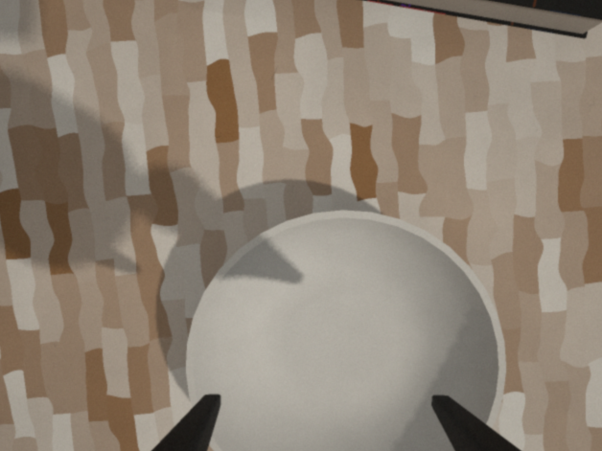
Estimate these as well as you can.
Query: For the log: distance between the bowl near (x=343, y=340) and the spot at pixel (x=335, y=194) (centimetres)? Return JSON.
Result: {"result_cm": 7.0}
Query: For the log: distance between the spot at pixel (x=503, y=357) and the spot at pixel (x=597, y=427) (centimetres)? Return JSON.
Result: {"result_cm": 8.5}
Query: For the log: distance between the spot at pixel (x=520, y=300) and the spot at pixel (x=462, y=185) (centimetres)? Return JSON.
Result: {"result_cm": 6.3}
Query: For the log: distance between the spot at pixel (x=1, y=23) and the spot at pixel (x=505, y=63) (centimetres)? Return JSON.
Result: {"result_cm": 23.6}
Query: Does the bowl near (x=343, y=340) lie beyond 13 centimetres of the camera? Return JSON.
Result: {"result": true}
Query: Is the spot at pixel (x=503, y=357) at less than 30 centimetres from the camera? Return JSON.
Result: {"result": true}
